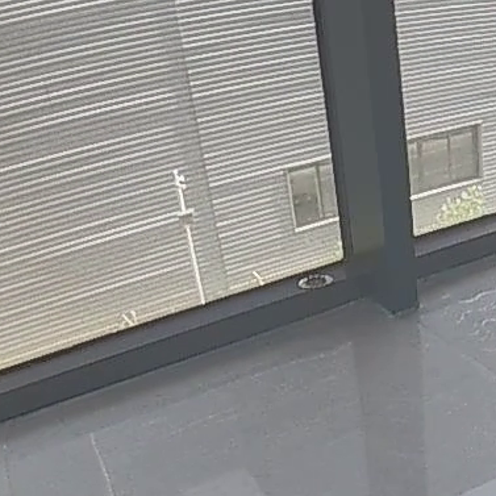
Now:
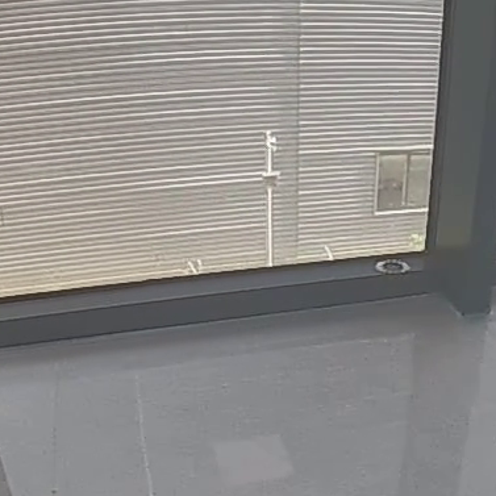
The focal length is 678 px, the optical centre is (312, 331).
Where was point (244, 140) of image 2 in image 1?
[153, 184]
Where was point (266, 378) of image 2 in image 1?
[217, 415]
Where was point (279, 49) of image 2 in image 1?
[166, 89]
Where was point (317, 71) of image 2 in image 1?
[208, 104]
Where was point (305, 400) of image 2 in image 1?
[260, 429]
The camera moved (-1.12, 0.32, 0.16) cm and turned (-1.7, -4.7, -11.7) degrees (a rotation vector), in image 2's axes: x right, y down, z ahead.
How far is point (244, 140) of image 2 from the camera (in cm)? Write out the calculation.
Same point in image 1: (153, 184)
Lens distortion: small
Without the rotation = (153, 184) rotated by (1.7, 4.7, 11.7) degrees = (244, 142)
Shift in y = 142 - 140 = 2 px, too small to triangulate
Depth ≈ 121.7 cm
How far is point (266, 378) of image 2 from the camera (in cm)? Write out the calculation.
Same point in image 1: (217, 415)
Lens distortion: small
Without the rotation = (217, 415) rotated by (1.7, 4.7, 11.7) degrees = (260, 379)
Shift in x = 260 - 266 = -6 px, too small to triangulate
Depth ≈ 112.2 cm
